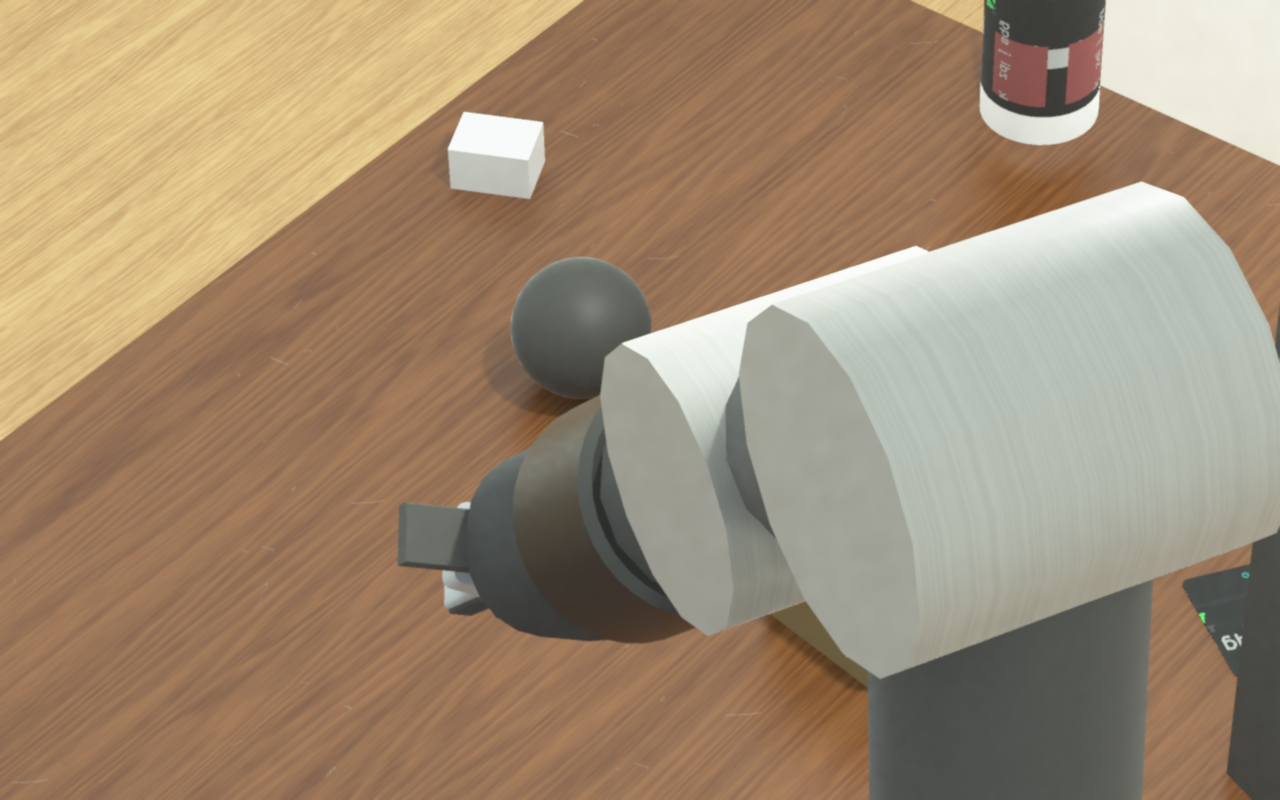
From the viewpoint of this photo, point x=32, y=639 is 1.53 m away.
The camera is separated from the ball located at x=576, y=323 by 1.58 m.
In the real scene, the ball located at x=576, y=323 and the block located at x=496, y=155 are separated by 0.15 m, point to point.
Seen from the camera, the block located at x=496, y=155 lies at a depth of 1.71 m.
